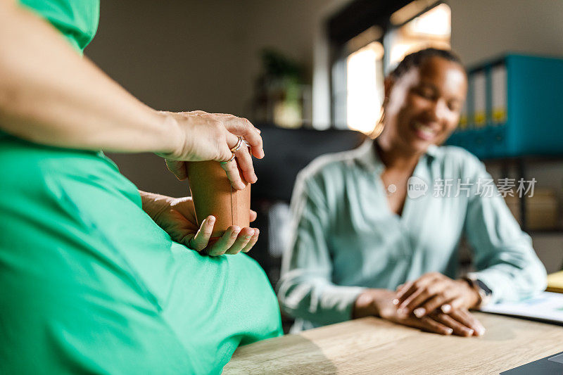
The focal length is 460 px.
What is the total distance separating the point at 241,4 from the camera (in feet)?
17.5

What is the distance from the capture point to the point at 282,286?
1.24m

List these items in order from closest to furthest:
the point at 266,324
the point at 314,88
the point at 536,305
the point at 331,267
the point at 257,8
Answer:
the point at 266,324 < the point at 536,305 < the point at 331,267 < the point at 314,88 < the point at 257,8

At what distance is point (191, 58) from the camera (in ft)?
10.5

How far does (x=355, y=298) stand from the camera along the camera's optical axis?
1016 mm

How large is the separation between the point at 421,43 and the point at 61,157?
10.7ft

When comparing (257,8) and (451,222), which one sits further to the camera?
(257,8)

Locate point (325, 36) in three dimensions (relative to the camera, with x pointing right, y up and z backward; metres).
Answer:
(0.40, 1.38, -4.19)

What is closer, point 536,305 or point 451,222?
point 536,305

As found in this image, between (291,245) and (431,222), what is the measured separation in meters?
0.42

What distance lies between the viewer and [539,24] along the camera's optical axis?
1.87 m

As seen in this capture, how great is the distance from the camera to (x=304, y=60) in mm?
4445

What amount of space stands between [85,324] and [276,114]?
14.0 feet

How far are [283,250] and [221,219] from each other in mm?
1511

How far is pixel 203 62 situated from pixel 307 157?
92.4 inches

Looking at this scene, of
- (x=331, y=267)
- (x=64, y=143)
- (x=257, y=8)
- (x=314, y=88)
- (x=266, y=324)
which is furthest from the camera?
(x=257, y=8)

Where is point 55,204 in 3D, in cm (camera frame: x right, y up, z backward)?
(-17, -1, -35)

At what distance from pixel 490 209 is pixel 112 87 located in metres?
1.22

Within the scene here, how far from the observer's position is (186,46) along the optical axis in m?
2.33

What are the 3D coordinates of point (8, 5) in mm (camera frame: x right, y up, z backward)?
(-181, 121, -302)

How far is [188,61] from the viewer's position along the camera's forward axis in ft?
10.2

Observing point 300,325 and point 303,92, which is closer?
point 300,325

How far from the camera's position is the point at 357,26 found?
12.5 feet
